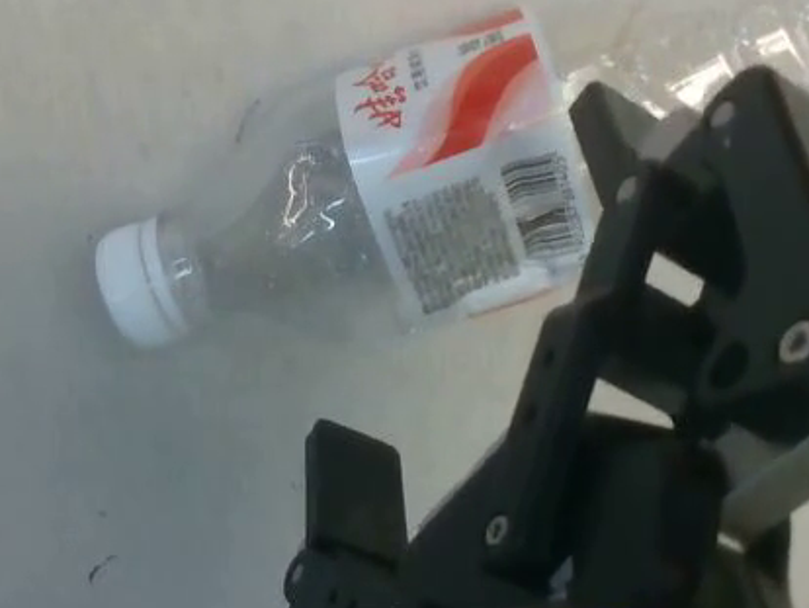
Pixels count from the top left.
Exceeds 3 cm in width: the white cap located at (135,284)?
nope
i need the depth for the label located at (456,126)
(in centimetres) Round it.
26 cm
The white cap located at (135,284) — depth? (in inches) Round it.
12 in
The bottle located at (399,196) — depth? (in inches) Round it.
10 in
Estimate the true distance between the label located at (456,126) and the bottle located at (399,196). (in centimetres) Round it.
2 cm
